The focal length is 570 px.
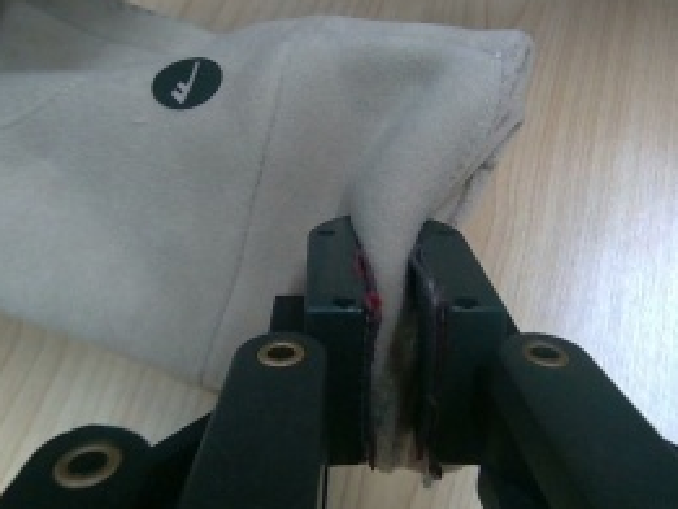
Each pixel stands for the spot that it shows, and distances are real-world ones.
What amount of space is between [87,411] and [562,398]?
0.15 metres

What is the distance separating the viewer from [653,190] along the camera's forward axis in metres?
0.17

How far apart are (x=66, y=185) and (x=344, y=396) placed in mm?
94

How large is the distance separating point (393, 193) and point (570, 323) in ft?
0.27

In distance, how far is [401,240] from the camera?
0.333 feet

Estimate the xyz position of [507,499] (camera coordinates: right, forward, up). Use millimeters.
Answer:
(21, 70, -30)

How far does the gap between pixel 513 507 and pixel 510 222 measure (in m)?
0.12

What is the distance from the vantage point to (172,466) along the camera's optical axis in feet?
0.20

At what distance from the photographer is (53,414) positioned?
0.17 meters

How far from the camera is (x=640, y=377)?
0.15 metres

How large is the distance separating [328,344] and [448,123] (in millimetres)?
56

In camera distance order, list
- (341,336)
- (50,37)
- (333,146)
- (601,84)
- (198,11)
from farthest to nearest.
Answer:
1. (198,11)
2. (601,84)
3. (50,37)
4. (333,146)
5. (341,336)

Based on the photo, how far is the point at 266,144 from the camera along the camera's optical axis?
128 millimetres

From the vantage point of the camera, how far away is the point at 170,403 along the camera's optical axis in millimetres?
168

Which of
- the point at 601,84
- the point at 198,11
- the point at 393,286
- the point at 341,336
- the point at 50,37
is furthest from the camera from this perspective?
the point at 198,11

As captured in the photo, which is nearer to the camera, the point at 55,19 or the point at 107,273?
the point at 107,273

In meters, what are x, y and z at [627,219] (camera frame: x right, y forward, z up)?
(0.087, 0.171, 0.011)

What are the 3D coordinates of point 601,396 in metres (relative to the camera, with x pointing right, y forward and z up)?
(0.029, 0.064, -0.016)

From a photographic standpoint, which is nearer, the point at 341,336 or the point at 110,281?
the point at 341,336

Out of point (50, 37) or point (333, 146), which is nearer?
point (333, 146)

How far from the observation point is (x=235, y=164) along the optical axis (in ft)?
0.42

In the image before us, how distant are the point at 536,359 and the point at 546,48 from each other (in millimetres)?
163

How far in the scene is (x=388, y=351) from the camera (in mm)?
93
